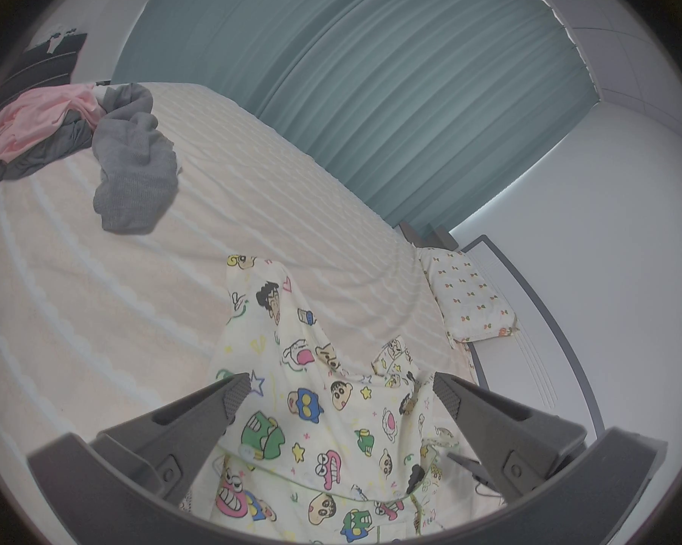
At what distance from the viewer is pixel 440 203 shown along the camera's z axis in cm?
141.8

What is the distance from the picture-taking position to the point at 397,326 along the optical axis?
0.49 metres

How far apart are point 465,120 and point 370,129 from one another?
0.67 meters

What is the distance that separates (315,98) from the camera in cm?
96.8

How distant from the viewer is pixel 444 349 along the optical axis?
62.4cm

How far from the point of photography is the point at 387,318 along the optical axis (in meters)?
0.48

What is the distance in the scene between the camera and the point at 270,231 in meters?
0.38

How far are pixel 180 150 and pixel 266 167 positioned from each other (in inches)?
10.40

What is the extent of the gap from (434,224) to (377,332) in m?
1.45

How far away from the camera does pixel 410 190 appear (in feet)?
4.43

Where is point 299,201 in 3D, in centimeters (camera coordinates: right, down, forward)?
(-12.2, -20.9, 55.2)

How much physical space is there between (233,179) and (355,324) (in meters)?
0.43

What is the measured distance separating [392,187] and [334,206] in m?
0.82

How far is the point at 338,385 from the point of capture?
26.1 cm

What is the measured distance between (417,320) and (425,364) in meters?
0.16

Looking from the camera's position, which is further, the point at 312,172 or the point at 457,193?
the point at 457,193

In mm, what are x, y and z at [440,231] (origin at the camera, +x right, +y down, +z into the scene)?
(810, -339, 1481)

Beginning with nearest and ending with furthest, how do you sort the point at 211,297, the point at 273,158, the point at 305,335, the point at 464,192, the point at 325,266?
the point at 211,297, the point at 305,335, the point at 325,266, the point at 273,158, the point at 464,192

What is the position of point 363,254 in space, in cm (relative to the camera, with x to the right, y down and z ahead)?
(7.2, -5.9, 62.9)

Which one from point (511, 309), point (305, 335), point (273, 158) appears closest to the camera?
point (305, 335)

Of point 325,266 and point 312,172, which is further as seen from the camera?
point 312,172

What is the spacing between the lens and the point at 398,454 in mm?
235

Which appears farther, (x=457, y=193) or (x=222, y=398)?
(x=457, y=193)
